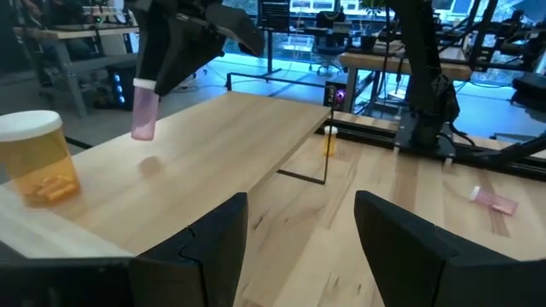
| nearer the camera, the point at <333, 230> or the point at <363, 88> | the point at <333, 230> |
| measured distance the point at <283, 267> to the point at <333, 230> | 4 inches |
| sensor-to-point at <283, 267> distance | 14 inches |
| the point at <31, 93> to the point at <363, 88> straight line | 152 inches |
| the point at <491, 234> vs the point at <88, 28> farther | the point at <88, 28> |
| the point at <88, 28> / the point at <210, 249> distance | 142 inches |
| distance camera to the point at <31, 93> | 131 inches |
